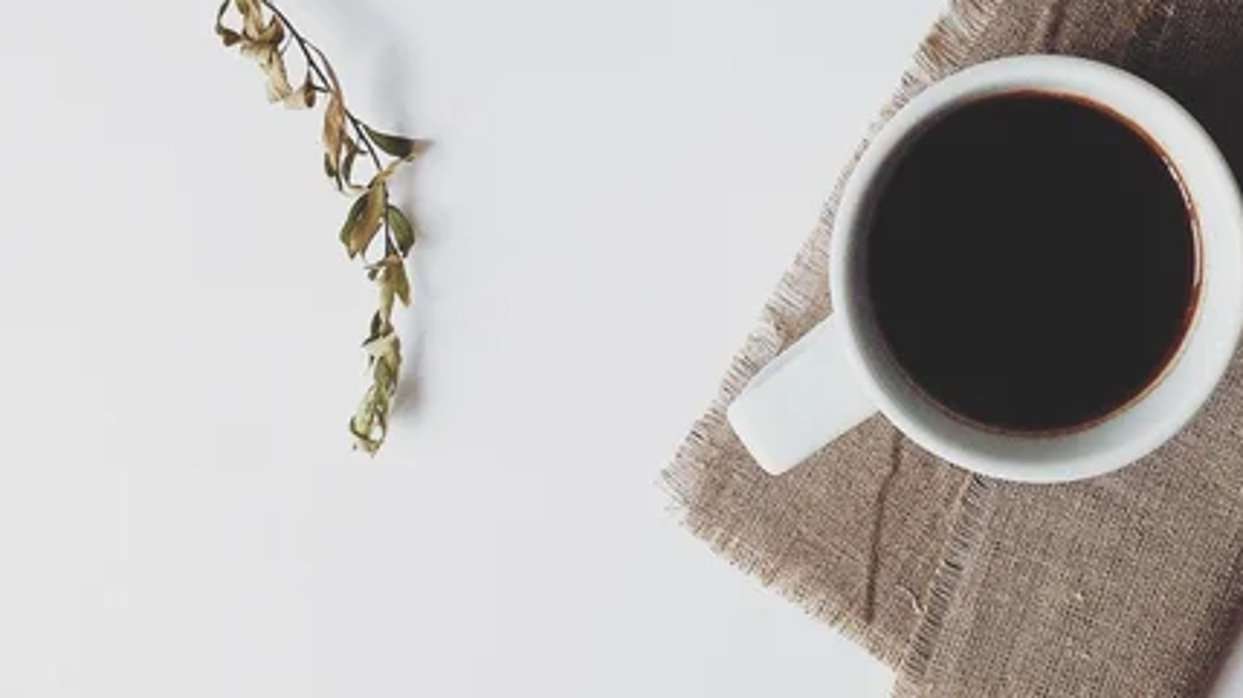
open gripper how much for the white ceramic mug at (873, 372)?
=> 8.2cm.
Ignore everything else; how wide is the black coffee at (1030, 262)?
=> 7.0cm.
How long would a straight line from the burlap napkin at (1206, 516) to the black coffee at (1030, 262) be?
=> 7.4cm.
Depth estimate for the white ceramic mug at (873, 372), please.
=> 55.9cm.
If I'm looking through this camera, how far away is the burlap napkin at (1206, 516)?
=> 61.1cm.
